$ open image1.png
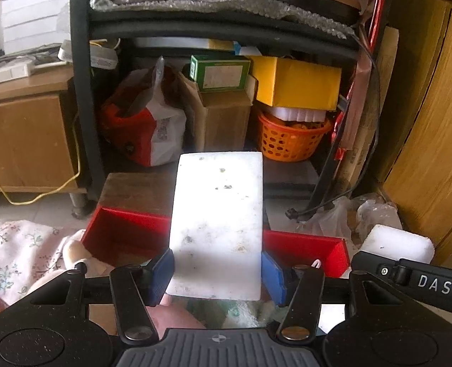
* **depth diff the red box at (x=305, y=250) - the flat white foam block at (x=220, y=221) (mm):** 131
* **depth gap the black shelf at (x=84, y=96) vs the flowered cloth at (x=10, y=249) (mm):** 163
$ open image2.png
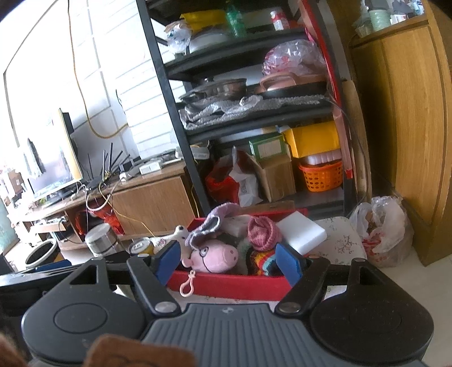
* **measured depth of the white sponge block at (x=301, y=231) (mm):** 337
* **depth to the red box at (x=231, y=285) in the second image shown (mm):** 330
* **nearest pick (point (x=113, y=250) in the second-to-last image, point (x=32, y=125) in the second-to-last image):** point (x=113, y=250) in the second-to-last image
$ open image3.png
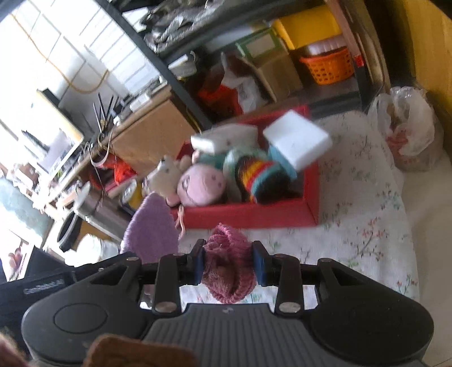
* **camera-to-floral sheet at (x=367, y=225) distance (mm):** 222
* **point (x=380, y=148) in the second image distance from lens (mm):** 740
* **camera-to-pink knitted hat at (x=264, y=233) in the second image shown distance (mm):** 331
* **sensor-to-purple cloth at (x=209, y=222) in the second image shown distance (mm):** 337
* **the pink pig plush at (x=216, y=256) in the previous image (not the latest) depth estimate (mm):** 334
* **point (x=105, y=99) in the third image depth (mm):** 1002
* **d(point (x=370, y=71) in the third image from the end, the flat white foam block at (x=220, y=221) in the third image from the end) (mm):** 469
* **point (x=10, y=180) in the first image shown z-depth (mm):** 505
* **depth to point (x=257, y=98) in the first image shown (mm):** 612
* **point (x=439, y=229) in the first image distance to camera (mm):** 488
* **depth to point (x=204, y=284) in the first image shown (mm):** 142
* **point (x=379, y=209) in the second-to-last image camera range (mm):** 557
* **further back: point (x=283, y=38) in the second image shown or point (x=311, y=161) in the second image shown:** point (x=311, y=161) in the second image shown
